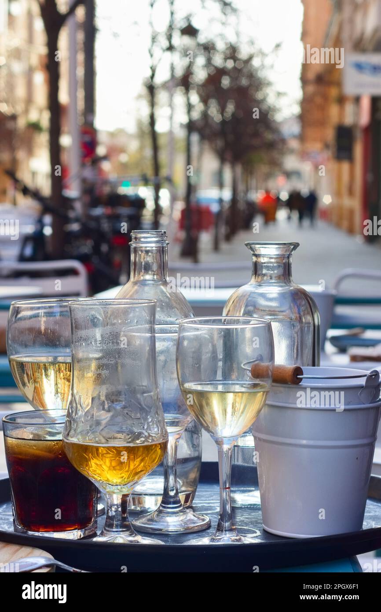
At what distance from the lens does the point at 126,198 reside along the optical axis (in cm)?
1410

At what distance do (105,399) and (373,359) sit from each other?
2.17 m

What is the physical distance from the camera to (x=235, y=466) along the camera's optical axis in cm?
143

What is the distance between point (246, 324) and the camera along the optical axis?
110 centimetres

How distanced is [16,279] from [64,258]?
1.15 m

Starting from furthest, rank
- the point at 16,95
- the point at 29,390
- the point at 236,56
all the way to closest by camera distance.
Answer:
the point at 16,95
the point at 236,56
the point at 29,390

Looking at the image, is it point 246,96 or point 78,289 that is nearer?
point 78,289

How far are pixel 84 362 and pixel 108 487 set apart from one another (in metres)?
0.14

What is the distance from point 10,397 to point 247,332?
11.4 ft

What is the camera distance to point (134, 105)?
26.8 metres

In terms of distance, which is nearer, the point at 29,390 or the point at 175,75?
the point at 29,390

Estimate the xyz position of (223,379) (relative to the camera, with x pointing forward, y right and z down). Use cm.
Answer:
(110, 4, 8)

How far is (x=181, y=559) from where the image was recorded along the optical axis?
1112 mm

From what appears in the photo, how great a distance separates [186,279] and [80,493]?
5009mm

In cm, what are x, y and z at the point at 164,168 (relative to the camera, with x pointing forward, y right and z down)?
(6419, -168, -893)

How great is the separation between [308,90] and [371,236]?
22214 mm

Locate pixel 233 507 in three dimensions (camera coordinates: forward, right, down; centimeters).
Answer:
(137, 6, 28)

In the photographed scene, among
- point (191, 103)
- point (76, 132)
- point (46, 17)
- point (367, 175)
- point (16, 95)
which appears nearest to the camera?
point (46, 17)

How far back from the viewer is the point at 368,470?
1204 millimetres

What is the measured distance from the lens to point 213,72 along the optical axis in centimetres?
2273

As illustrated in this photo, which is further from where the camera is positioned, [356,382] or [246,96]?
[246,96]

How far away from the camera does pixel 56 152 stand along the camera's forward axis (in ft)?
25.6
